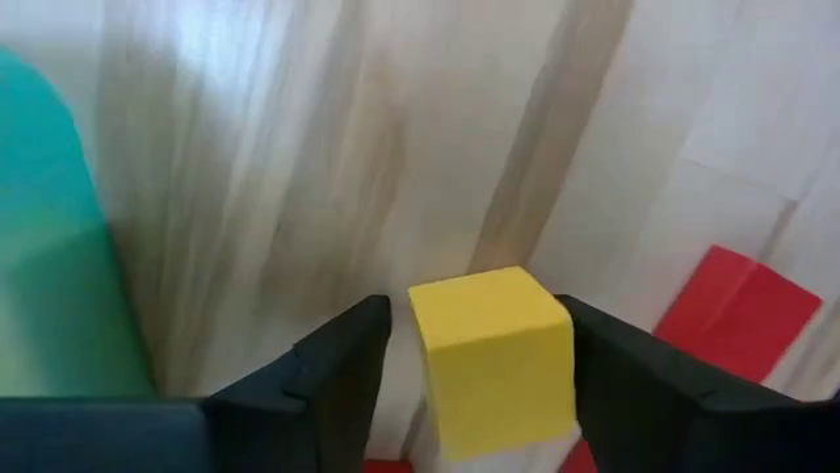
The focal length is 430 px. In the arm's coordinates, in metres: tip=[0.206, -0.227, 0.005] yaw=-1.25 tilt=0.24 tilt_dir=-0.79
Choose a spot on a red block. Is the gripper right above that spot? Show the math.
Red block: at (739, 314)
Spot straight below the gripper: (463, 314)
Offset right in the image ≈ 0.073 m
Offset up in the image ≈ -0.002 m
Image right, in the arm's axes = (cos(yaw), sin(yaw)) = (cos(-1.25), sin(-1.25)) = (0.315, -0.949)
Image up, in the arm's axes = (-sin(yaw), cos(yaw)) = (0.949, 0.315)
Move = offset right × image right + offset up × image up = 0.073 × (0.315, -0.949) + (-0.002) × (0.949, 0.315) = (0.021, -0.070) m
Goal = tip + move = (0.206, -0.227) + (0.021, -0.070) = (0.227, -0.297) m
Length of the move = √(0.021² + (-0.070)²) = 0.073 m
Lined up (within 0.02 m)? 0.073 ≥ 0.02, so no
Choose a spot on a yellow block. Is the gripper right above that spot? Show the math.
Yellow block: at (494, 322)
Spot straight below the gripper: (463, 314)
Offset right in the image ≈ -0.002 m
Offset up in the image ≈ 0.010 m
Image right, in the arm's axes = (cos(yaw), sin(yaw)) = (cos(-1.25), sin(-1.25)) = (0.315, -0.949)
Image up, in the arm's axes = (-sin(yaw), cos(yaw)) = (0.949, 0.315)
Move = offset right × image right + offset up × image up = -0.002 × (0.315, -0.949) + 0.010 × (0.949, 0.315) = (0.009, 0.005) m
Goal = tip + move = (0.206, -0.227) + (0.009, 0.005) = (0.215, -0.222) m
Length of the move = √(0.009² + 0.005²) = 0.010 m
Lined up (within 0.02 m)? 0.010 < 0.02, so yes
